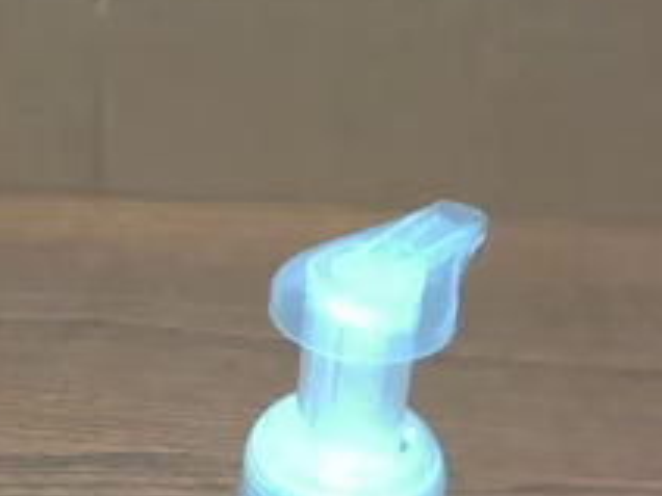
1. Guess how far point column 332, row 191 is from the lens.
63.0 centimeters.
2. Give the 3D distance separating point column 588, row 29 and point column 332, row 191.
16.6 centimeters.
3. Can you tell me which is farther away, point column 588, row 29 or point column 535, row 369?
Point column 588, row 29.
4. Find the depth of point column 282, row 472.
19.5 centimeters.
5. What's the camera depth reading for point column 26, row 403?
42.4 centimeters.
6. Give me the depth of point column 182, row 432.
41.8 centimeters.
7. Distance from point column 26, row 403 to point column 535, row 369?
22.9 centimeters.
8. Would point column 551, row 485 be more than 20 centimeters from the camera in this shot?
Yep.
